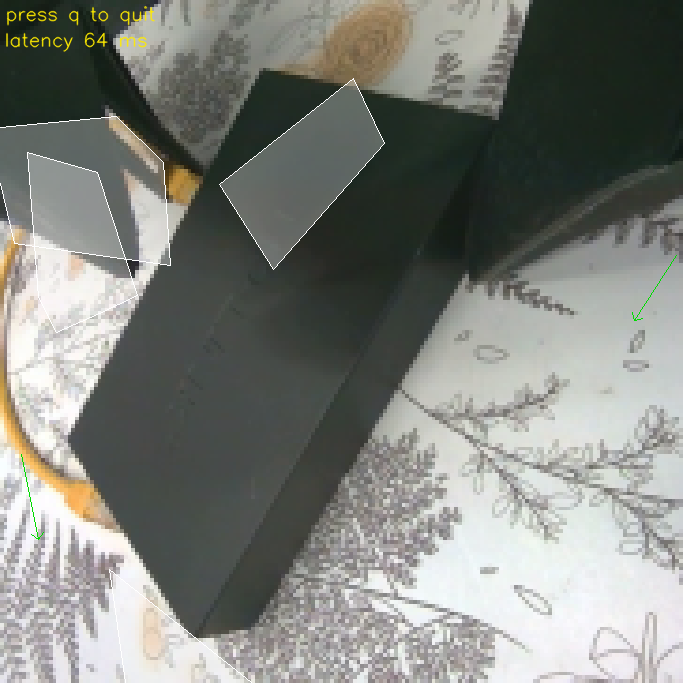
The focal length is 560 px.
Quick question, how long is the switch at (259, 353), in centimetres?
15.5 centimeters
